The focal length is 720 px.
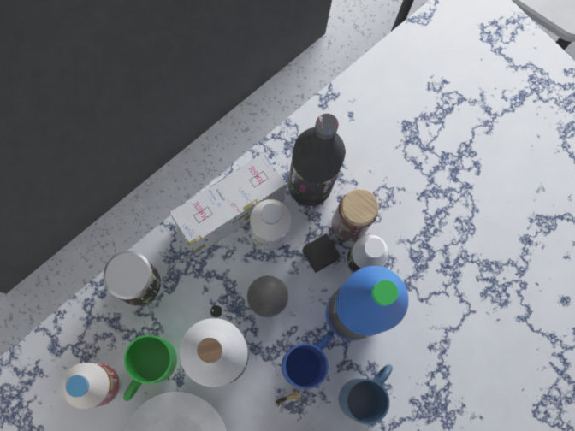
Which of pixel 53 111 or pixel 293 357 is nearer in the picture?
pixel 293 357

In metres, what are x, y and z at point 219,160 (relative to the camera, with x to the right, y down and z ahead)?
(-0.192, -0.155, 2.009)

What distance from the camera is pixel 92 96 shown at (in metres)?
1.367

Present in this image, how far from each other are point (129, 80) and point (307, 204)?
486mm

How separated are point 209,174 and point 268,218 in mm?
965

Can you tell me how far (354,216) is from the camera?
1080 millimetres

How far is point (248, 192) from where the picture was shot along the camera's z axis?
43.85 inches

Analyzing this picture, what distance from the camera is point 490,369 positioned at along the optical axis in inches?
46.07

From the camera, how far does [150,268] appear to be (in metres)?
1.073

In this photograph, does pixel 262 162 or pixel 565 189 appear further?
pixel 565 189

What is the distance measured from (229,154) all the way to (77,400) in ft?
3.632

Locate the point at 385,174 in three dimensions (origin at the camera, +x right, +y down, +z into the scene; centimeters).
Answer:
(16.7, -7.0, 123.4)

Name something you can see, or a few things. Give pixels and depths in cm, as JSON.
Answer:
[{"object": "bottle", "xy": [367, 304], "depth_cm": 90.7}, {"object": "mug", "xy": [148, 362], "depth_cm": 114.4}]

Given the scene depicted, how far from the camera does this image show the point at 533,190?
48.79 inches

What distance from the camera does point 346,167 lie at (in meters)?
1.234

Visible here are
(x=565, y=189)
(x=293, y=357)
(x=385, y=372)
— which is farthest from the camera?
(x=565, y=189)

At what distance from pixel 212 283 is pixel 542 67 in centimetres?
69.5

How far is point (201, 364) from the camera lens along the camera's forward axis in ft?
2.891
